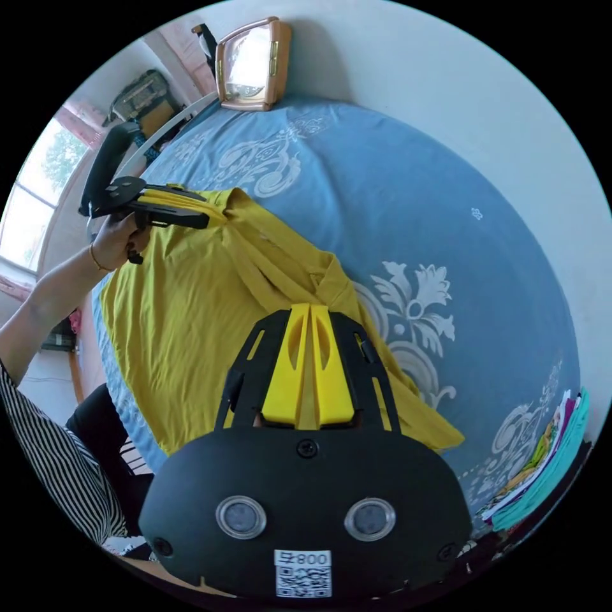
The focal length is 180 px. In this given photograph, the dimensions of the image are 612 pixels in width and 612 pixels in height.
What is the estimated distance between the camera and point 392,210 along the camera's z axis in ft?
0.780

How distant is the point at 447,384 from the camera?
195 mm

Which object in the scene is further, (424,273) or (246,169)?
(246,169)

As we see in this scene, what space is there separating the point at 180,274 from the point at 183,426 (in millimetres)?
295

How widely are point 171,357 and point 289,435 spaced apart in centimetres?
33.4

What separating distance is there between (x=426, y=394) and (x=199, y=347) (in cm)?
35.5

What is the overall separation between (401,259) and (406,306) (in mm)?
68

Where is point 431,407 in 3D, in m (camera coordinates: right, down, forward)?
(0.176, 0.139, 0.196)

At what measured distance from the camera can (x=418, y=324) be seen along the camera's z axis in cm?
21.5

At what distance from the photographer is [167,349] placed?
0.892 feet

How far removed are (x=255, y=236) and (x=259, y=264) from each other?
5.4cm

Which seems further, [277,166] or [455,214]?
[277,166]

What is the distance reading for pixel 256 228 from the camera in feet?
0.890

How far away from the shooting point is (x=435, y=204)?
223mm

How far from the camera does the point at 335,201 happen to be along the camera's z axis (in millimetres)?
257

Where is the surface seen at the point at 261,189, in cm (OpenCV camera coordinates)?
(-9.1, -23.3, 29.3)

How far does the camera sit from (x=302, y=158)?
0.933 feet

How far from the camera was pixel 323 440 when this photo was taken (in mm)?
47

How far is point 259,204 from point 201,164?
1.092ft

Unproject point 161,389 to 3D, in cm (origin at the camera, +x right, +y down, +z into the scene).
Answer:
(-29.3, 15.8, 26.3)
